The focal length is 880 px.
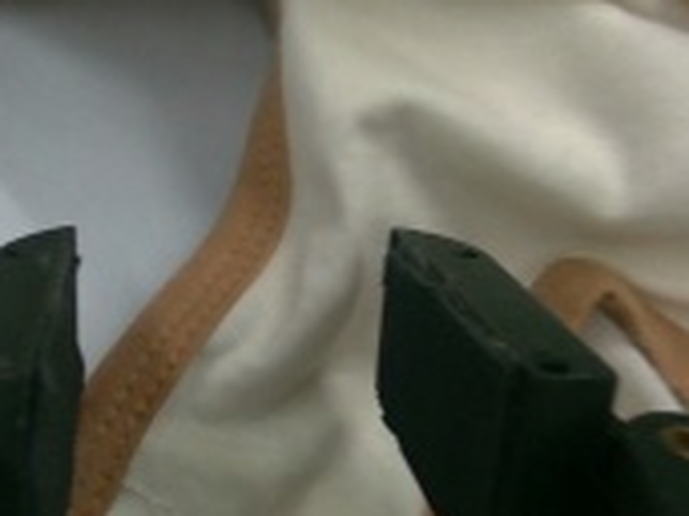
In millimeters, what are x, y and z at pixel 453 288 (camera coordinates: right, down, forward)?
(10, 3, 87)

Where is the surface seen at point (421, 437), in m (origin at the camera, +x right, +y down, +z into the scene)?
(0.007, 0.017, 0.088)

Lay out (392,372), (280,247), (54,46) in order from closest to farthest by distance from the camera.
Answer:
(392,372) < (280,247) < (54,46)

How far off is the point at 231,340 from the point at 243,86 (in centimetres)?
5.9

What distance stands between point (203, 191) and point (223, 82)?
0.84 inches

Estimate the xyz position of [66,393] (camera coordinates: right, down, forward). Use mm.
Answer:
(-26, 13, 80)

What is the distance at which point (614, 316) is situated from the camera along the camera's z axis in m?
0.12

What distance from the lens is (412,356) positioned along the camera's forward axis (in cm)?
9.0

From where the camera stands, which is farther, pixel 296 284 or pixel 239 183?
pixel 239 183

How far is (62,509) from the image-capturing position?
7.8 centimetres

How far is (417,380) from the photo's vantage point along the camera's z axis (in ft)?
0.29

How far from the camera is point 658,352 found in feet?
0.40

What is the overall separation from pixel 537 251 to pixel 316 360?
38 millimetres

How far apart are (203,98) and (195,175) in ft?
0.05

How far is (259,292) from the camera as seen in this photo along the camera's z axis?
0.359 feet

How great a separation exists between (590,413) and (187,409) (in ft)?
0.15

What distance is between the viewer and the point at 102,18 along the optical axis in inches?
5.83

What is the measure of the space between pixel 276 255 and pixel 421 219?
2.2cm

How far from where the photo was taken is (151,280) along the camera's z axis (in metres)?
0.13

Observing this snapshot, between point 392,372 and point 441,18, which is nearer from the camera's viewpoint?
point 392,372

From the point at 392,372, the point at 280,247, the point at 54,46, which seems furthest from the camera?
the point at 54,46

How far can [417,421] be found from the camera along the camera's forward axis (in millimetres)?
89

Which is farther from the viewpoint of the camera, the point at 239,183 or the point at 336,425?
the point at 239,183
